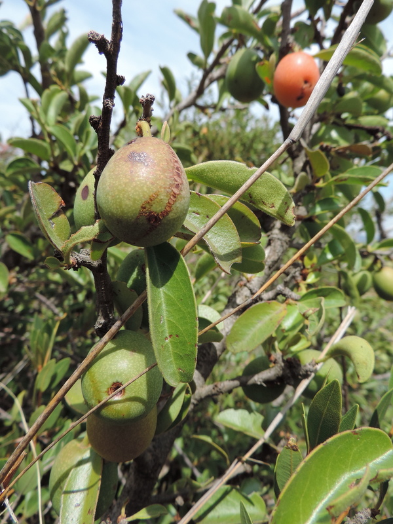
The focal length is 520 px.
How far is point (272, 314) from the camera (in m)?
0.235
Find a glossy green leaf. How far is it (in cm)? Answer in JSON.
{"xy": [171, 313], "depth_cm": 15.7}
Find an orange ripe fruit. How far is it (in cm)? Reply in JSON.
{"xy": [295, 79], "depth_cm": 28.3}
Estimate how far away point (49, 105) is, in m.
0.326
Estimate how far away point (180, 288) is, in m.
0.159
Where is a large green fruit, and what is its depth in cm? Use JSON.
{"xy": [144, 192], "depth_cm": 14.8}
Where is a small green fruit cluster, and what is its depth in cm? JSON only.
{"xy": [130, 403], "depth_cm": 16.2}
